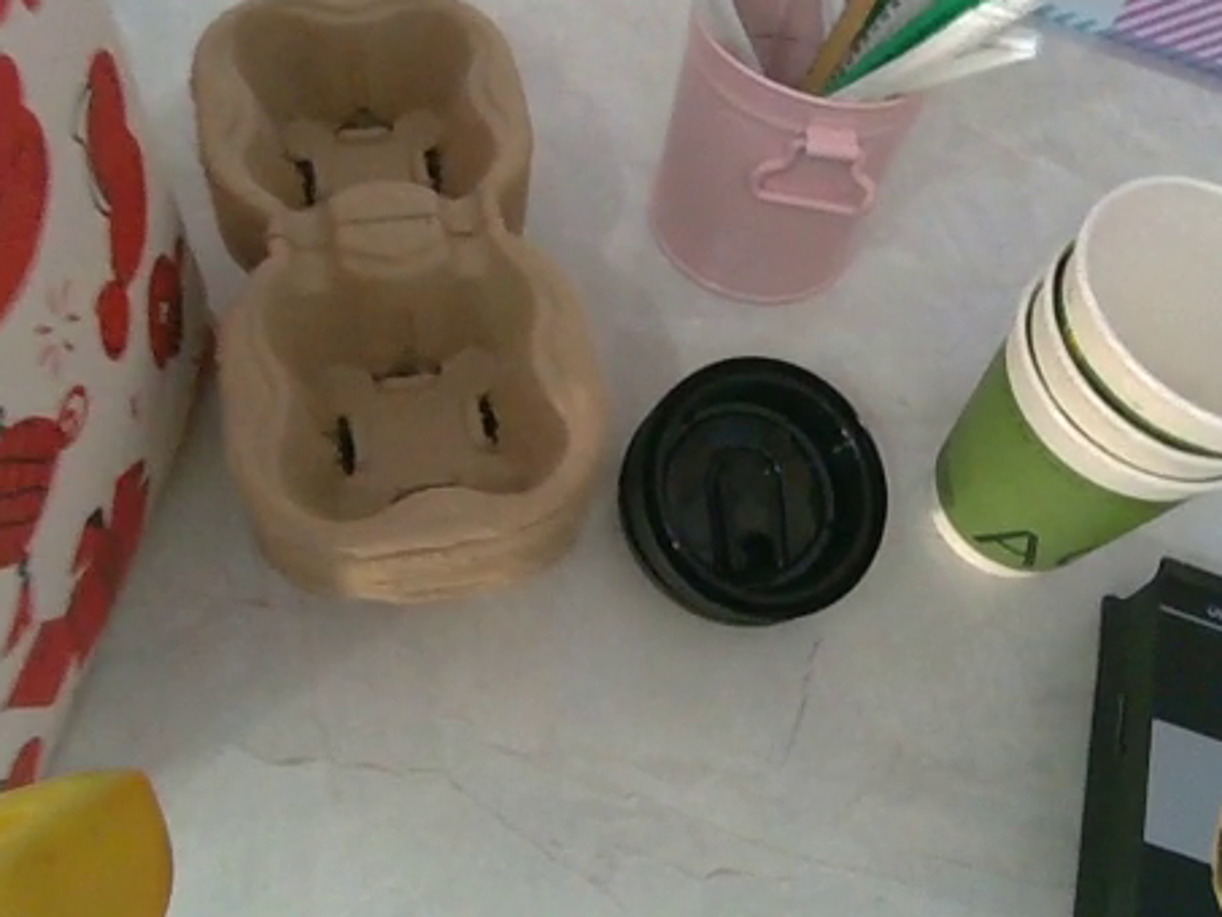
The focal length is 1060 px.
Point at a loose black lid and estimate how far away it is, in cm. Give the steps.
Location: (751, 489)
Edges: (658, 401), (849, 591)
Apparent size = sqrt((849 - 658)^2 + (591 - 401)^2) = 269 px
Real size: about 9.0 cm
Distance = focal length * real size / apparent size = 1060 * 9.0 / 269 = 35.5 cm
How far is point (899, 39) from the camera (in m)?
0.363
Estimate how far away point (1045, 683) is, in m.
0.387
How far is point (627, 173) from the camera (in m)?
0.472
